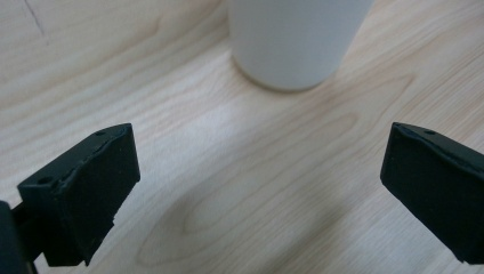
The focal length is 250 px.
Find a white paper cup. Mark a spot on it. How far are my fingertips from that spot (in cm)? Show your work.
Where the fingertips would meet: pixel (253, 126), depth ≈ 10.8 cm
White paper cup: pixel (292, 34), depth ≈ 11.0 cm
Ahead = object depth − fingertip depth = 11.0 − 10.8 = 0.2 cm
Right of the fingertips ≈ 1.8 cm
Down from the fingertips ≈ -4.1 cm
Straight-line distance = √(ahead² + right² + down²) = √(0.2² + 1.8² + (-4.1)²) = 4.5 cm
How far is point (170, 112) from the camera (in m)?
0.138
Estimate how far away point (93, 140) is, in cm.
7.3
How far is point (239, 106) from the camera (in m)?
0.140
